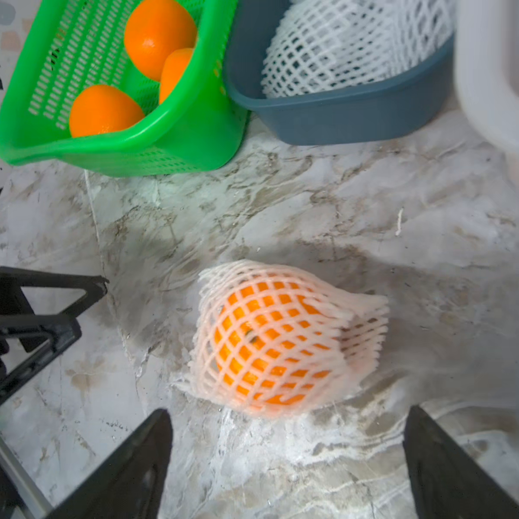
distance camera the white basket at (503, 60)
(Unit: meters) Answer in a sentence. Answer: It's about 0.096 meters away.
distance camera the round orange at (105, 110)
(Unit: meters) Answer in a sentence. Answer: It's about 0.285 meters away.
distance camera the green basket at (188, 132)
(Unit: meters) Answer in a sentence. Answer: It's about 0.220 meters away.
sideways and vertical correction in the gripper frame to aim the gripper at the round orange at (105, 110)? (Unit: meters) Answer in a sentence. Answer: In the gripper's own frame, pointing the fingers straight at the round orange at (105, 110) calls for a shift of 0.182 meters to the left and 0.081 meters up.
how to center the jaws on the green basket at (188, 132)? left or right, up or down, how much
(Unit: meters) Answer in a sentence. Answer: Shift 0.077 meters to the left and 0.069 meters up.
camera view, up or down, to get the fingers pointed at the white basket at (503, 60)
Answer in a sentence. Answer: Go up.
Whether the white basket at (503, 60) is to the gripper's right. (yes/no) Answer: yes
